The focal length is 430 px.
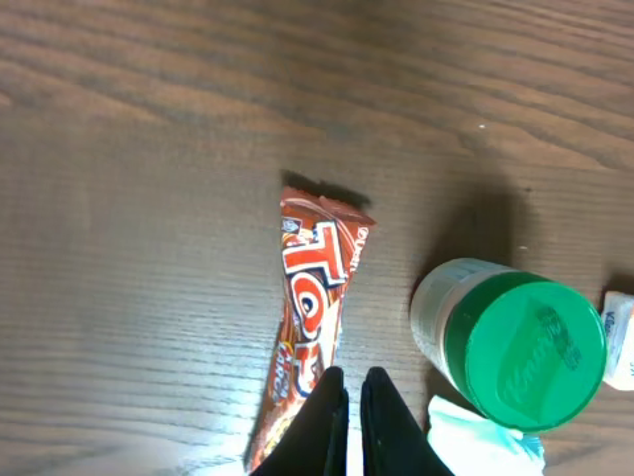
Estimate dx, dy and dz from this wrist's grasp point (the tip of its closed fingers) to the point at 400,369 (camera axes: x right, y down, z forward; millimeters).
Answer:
(44, 45, 159)

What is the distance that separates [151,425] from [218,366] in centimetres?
4.9

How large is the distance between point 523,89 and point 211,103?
18.2 cm

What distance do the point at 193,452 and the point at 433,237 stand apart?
186 millimetres

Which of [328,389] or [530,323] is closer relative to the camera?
[328,389]

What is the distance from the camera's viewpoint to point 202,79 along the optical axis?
23.6 centimetres

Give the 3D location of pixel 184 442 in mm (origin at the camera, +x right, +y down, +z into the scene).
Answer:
(-75, 116, 248)

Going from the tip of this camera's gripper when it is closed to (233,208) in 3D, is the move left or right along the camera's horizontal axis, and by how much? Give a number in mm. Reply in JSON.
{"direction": "left", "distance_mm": 52}

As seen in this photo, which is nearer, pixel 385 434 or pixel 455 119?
pixel 385 434

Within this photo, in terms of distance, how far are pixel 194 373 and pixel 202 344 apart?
17 mm

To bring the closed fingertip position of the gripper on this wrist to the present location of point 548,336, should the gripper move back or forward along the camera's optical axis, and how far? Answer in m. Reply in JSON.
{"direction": "forward", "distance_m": 0.077}

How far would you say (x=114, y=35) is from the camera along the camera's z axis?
0.760ft

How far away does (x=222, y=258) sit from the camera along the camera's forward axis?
24.3 centimetres

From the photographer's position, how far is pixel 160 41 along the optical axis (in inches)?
9.18

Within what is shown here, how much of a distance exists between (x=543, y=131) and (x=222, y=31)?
7.66 inches

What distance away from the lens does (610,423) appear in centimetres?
26.7

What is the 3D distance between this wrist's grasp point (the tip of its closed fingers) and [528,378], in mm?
115

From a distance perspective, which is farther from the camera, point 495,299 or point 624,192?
point 624,192

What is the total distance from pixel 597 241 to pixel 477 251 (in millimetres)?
81

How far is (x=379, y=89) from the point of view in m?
0.242

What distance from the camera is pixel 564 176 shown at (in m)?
0.253

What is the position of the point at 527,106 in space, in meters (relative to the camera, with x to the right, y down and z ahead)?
(0.127, -0.079, 0.249)

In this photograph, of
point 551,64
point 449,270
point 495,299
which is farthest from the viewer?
point 551,64

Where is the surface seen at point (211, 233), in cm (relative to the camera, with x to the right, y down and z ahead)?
(-5.7, -0.3, 24.2)

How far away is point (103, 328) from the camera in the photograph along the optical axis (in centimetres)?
24.1

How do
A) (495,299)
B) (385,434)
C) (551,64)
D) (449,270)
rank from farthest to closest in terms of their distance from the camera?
(551,64)
(449,270)
(495,299)
(385,434)

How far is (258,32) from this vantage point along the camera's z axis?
0.236m
